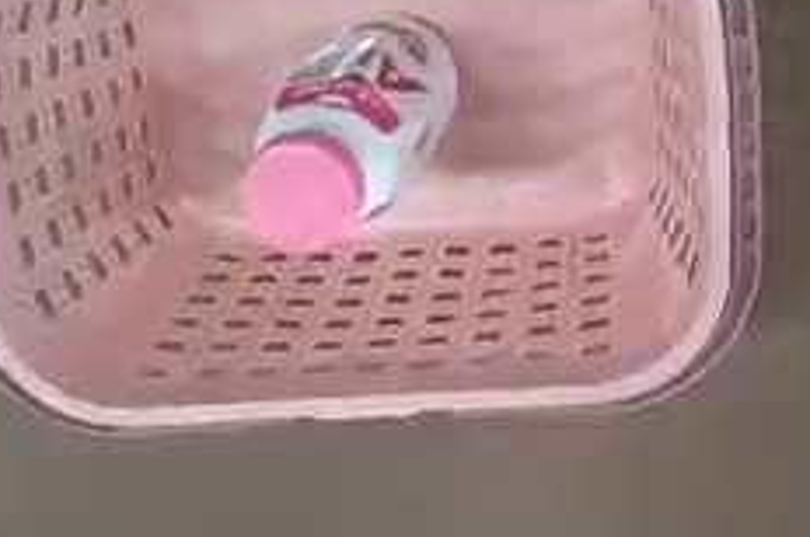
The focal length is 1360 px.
Edge to edge, the cap near x=298, y=193 spans 4 cm.
distance from the small bottle near x=368, y=106 to the cap near x=298, y=193 is roughly 5 cm
Relative to the camera, the cap near x=298, y=193 sits at a depth of 45 cm.
Along the camera's viewing axis, the small bottle near x=368, y=106 is 49 cm out.
